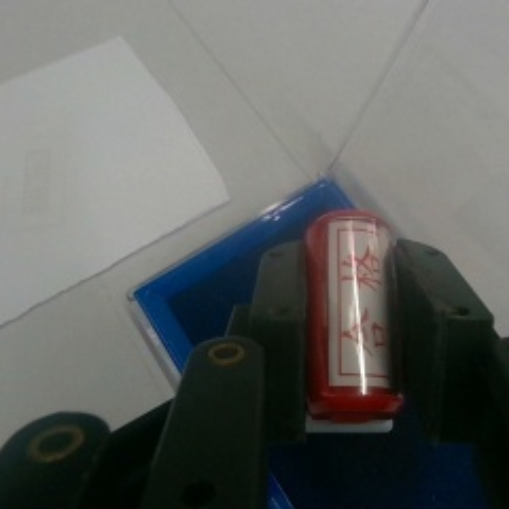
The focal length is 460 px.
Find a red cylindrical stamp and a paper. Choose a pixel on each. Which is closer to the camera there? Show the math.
Red cylindrical stamp: pixel (348, 240), depth: about 10.0 cm
Paper: pixel (24, 187), depth: about 18.4 cm
Compare the depths: 10.0 < 18.4
Closer: red cylindrical stamp
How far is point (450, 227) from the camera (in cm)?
18.8
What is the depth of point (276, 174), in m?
0.193
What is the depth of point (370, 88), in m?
0.214
